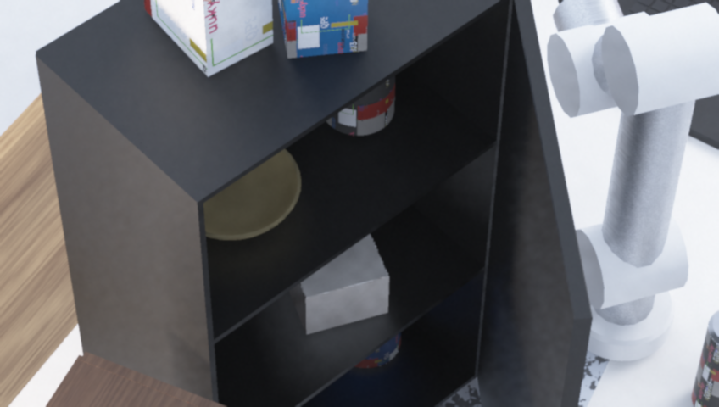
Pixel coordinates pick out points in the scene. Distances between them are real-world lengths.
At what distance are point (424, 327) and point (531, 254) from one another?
491 millimetres

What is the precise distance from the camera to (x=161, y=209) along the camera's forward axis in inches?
65.99

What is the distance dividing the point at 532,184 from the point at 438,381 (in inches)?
20.46

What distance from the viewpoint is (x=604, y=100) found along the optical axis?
2.03 m

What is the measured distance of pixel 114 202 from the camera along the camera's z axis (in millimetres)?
1749

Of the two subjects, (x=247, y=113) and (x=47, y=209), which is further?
(x=47, y=209)

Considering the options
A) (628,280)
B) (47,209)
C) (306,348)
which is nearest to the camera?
(306,348)

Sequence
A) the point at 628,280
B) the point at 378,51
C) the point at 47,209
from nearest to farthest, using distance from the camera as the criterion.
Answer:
the point at 378,51 < the point at 628,280 < the point at 47,209

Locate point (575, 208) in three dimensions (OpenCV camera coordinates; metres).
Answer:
(0.241, 0.005, 2.346)

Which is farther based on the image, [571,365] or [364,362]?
[364,362]

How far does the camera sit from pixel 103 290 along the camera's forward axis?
74.38 inches

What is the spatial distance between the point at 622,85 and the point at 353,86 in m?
0.34

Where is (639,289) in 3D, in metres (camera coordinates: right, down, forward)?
(0.285, 0.087, 2.136)

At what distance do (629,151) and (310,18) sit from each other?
0.45 m

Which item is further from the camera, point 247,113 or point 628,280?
point 628,280

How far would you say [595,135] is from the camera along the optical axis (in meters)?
2.41

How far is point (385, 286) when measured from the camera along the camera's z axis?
1.98 meters

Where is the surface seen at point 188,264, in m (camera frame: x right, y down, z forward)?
(-0.138, 0.050, 1.695)

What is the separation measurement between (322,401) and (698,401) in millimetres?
386

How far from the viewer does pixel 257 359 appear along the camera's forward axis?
197.6 centimetres

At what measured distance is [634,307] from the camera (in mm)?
2178

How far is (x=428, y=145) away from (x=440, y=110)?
4.4cm

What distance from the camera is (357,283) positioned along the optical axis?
6.432 ft
